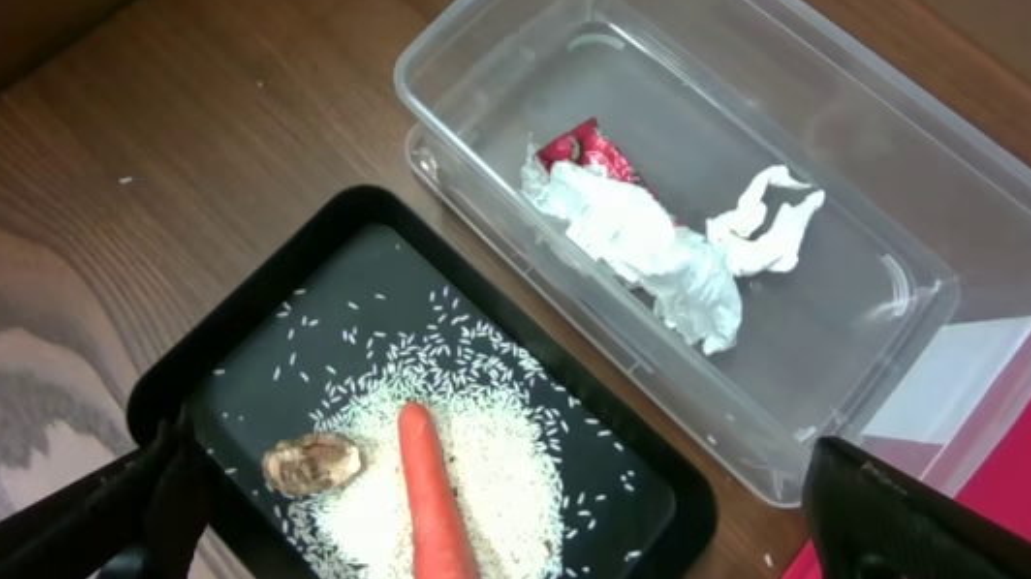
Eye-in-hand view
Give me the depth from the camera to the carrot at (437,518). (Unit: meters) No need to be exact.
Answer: 0.32 m
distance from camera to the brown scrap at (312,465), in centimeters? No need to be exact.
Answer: 32 cm
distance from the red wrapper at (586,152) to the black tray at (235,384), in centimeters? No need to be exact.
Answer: 25 cm
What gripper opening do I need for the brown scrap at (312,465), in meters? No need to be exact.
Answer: 0.03 m
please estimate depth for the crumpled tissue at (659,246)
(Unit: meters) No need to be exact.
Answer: 0.33 m
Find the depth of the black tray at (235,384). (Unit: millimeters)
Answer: 367 mm
